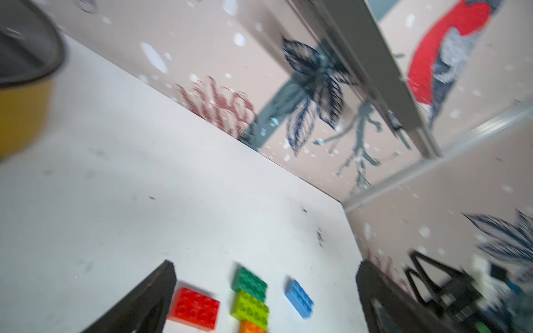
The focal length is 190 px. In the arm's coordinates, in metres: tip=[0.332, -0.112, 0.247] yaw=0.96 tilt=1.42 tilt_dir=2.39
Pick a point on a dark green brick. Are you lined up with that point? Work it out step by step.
Dark green brick: pixel (247, 282)
Spot straight below the gripper: below the image
Gap right in the image: about 0.151 m
Gap up in the image: about 0.088 m
Image right, in the arm's axes = (cos(yaw), sin(yaw)) = (cos(0.96), sin(0.96)) = (0.574, 0.819)
Image up, in the arm's axes = (-sin(yaw), cos(yaw)) = (-0.819, 0.574)
Move = gap right * image right + gap up * image up = 0.151 * (0.574, 0.819) + 0.088 * (-0.819, 0.574) = (0.015, 0.174) m
Goal = tip + move = (0.332, -0.112) + (0.015, 0.174) = (0.347, 0.062) m
Distance to move = sqrt(0.015^2 + 0.174^2) = 0.175 m
Lined up (within 0.02 m)? 0.175 >= 0.02, so no
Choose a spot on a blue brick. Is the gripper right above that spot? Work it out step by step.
Blue brick: pixel (295, 293)
Spot straight below the gripper: below the image
Gap right in the image: about 0.276 m
Gap up in the image: about 0.101 m
Image right, in the arm's axes = (cos(yaw), sin(yaw)) = (cos(0.96), sin(0.96)) = (0.574, 0.819)
Image up, in the arm's axes = (-sin(yaw), cos(yaw)) = (-0.819, 0.574)
Move = gap right * image right + gap up * image up = 0.276 * (0.574, 0.819) + 0.101 * (-0.819, 0.574) = (0.076, 0.284) m
Goal = tip + move = (0.332, -0.112) + (0.076, 0.284) = (0.408, 0.172) m
Distance to move = sqrt(0.076^2 + 0.284^2) = 0.294 m
Lined up (within 0.02 m)? 0.294 >= 0.02, so no
